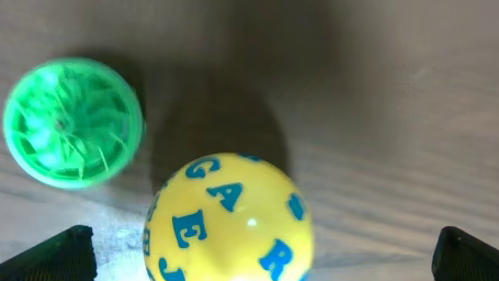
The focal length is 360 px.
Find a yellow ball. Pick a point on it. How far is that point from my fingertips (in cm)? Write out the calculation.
Where the fingertips would meet: at (256, 246), depth ≈ 9.5 cm
Yellow ball: at (228, 245), depth ≈ 11.2 cm
Ahead = object depth - fingertip depth = 11.2 - 9.5 = 1.7 cm
Right of the fingertips ≈ -0.9 cm
Down from the fingertips ≈ 0.5 cm
Distance = √(ahead² + right² + down²) = √(1.7² + (-0.9)² + 0.5²) = 2.0 cm
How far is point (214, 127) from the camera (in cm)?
17.4
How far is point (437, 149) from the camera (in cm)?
19.6
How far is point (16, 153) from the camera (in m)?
0.136
